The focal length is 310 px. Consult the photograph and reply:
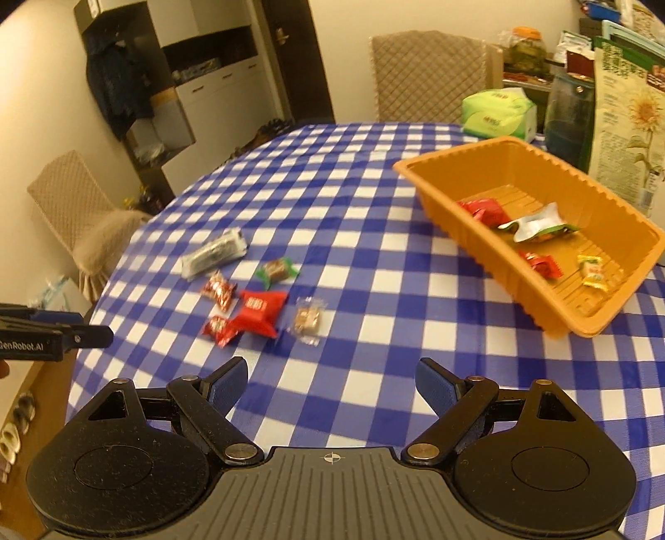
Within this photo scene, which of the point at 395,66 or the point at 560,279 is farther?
the point at 395,66

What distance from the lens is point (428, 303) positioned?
0.901 ft

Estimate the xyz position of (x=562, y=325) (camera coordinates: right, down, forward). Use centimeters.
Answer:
(18.0, 3.0, 19.1)

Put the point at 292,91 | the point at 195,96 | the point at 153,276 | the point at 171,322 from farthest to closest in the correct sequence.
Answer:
the point at 292,91
the point at 195,96
the point at 153,276
the point at 171,322

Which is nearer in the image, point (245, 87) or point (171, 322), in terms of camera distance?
point (171, 322)

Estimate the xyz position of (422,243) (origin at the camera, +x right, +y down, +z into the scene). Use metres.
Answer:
(0.099, -0.047, 0.326)

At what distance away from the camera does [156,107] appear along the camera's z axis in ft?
5.950

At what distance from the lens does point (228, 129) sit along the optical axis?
2.360 meters

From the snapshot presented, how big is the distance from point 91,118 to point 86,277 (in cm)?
119.5

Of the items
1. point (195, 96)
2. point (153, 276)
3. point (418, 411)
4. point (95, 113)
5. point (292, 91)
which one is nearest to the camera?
point (418, 411)

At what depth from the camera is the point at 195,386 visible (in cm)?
9.0

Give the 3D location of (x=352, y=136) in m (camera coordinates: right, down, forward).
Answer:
(0.043, -0.305, 0.581)

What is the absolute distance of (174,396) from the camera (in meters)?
0.077

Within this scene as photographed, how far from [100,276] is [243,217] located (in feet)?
4.579

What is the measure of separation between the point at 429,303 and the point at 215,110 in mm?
2603

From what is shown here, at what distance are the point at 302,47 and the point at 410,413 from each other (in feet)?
10.939

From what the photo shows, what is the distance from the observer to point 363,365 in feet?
0.809

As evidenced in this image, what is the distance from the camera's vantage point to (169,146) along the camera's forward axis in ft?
6.791

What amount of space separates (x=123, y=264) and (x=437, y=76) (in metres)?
1.120

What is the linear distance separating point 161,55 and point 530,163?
2418 millimetres

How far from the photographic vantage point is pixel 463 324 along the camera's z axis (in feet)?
0.828

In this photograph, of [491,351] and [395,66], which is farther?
[395,66]

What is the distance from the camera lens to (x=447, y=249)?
1.034 feet
